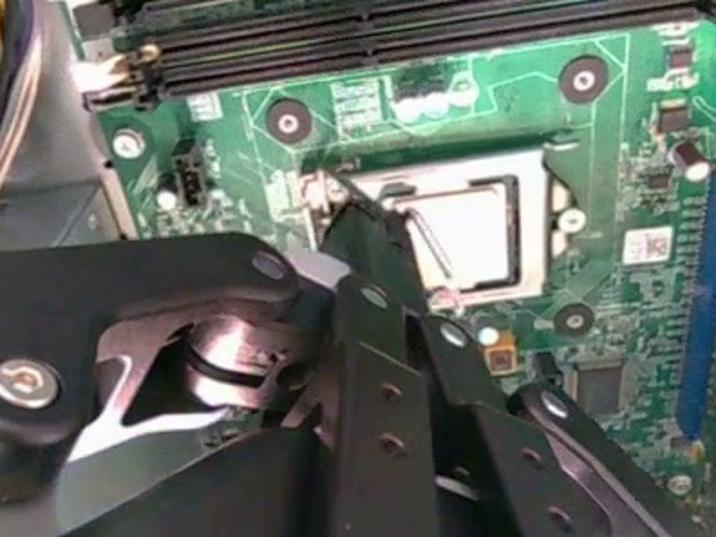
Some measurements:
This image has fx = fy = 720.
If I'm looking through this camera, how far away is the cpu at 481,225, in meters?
0.197 meters, roughly.
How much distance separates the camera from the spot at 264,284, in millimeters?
Maybe 107 millimeters.
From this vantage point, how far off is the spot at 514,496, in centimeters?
8.5 centimeters.
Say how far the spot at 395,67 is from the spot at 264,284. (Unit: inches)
Around 3.6 inches, point to point.
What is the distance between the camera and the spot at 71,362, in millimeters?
The spot at 71,362 sits about 74 millimeters away.
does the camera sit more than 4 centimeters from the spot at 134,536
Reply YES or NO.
YES.
